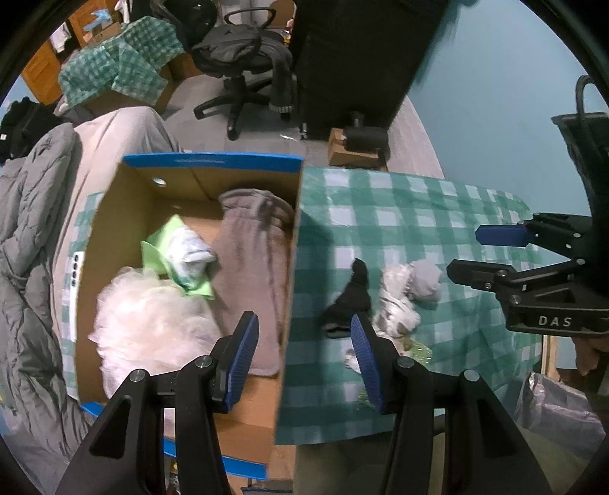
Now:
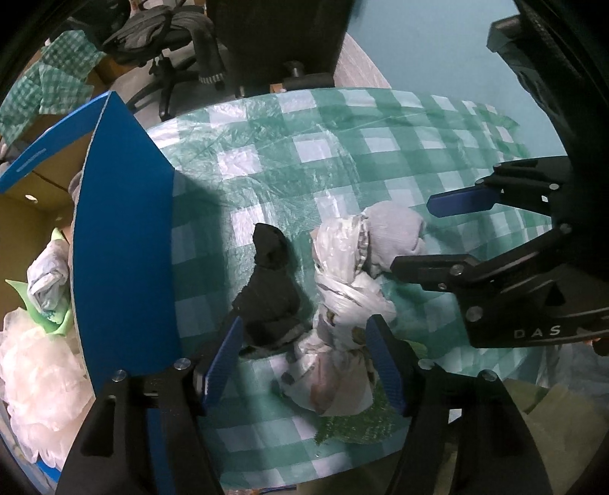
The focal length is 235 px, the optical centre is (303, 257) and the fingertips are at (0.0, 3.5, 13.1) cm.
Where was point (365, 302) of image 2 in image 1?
[407, 311]
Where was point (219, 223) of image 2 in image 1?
[327, 251]
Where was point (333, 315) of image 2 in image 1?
[389, 315]
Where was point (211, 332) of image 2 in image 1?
[309, 317]
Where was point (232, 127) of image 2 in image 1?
[339, 189]
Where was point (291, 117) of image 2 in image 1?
[376, 192]
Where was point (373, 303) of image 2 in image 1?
[410, 312]
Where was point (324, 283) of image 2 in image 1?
[386, 297]
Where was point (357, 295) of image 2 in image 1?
[403, 306]
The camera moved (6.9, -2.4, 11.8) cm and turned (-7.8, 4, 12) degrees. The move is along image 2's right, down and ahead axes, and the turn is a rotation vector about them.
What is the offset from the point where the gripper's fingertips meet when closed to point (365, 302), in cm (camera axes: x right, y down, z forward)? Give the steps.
Same point in image 1: (407, 311)
Lens distortion: too large to triangulate
Estimated depth ~ 13.4 cm
Right of the camera ~ 3.7 cm
Down from the camera ~ 2.7 cm
From the fingertips = (right, down, depth) - fingertips = (3.7, 2.7, 13.4) - (0.0, 3.5, 13.1) = (3.7, -0.8, 0.3) cm
Between the fingers? maybe
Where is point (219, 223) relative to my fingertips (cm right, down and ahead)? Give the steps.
Same point in image 1: (327, 251)
Lens distortion: small
Without the rotation = (327, 251) rotated by (7.8, -4, -12) degrees = (306, 216)
Parallax in x = 306 - 219 = 87 px
Pixels from centre = 306 - 303 = 3 px
Depth = (focal length * move right - pixels from centre * move ahead) / parallax = (235 * 6.9 - 3 * 11.8) / 87 = (1621.5 - 35.4) / 87 = 1586.1 / 87 = 18.2 cm
Right of the camera ~ -6.8 cm
Down from the camera ~ -2.8 cm
From the fingertips = (right, down, depth) - fingertips = (-6.8, -2.8, 18.2) - (0.0, 3.5, 13.1) = (-6.8, -6.3, 5.1) cm
Between the fingers? no
